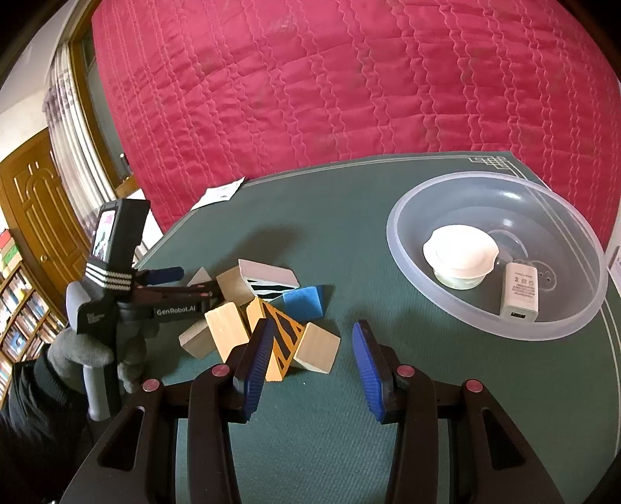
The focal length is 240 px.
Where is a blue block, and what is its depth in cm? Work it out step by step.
Pixel: (302, 303)
Opposite edges: (284, 307), (322, 302)
Size in the image = √((322 - 284)² + (307 - 302)²) = 38 px
True size ≈ 3.3 cm
Distance = focal length × true size / size in the image = 240 × 3.3 / 38 = 20.8 cm
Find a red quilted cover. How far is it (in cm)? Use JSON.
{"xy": [218, 91], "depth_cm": 45.6}
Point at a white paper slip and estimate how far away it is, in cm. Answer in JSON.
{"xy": [223, 193], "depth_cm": 56.2}
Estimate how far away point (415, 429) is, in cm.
4.8
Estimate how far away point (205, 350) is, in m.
0.190
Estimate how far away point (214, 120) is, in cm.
51.4
